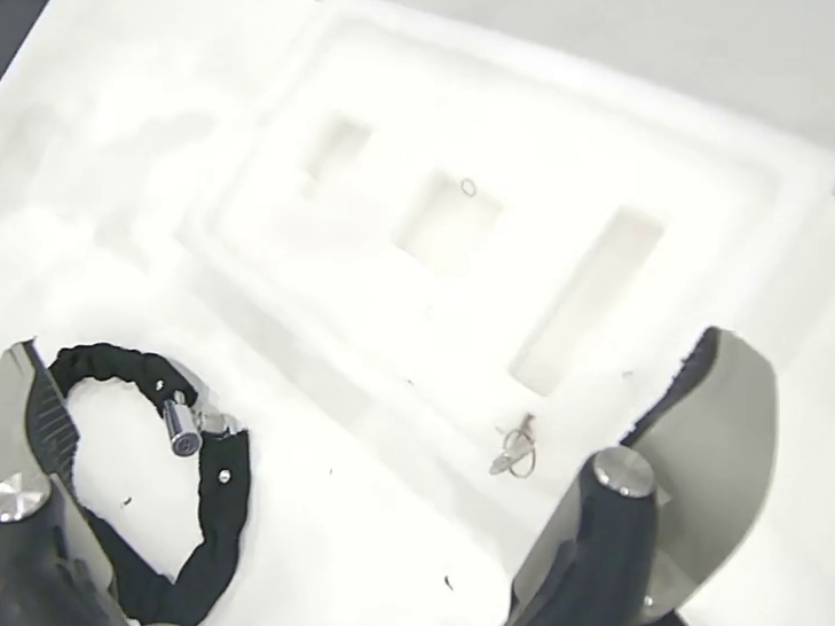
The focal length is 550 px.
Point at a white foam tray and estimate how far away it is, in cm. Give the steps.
Location: (470, 225)
Opposite edges: (341, 419), (597, 66)
Size in pixels = √((597 - 341)² + (419 - 66)²) = 436 px
Actual size ≈ 24.0 cm
Depth = focal length · actual size / size in pixels = 550 · 24.0 / 436 = 30.3 cm
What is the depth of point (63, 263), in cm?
48.6
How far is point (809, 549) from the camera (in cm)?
22.1
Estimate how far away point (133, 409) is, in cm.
41.3
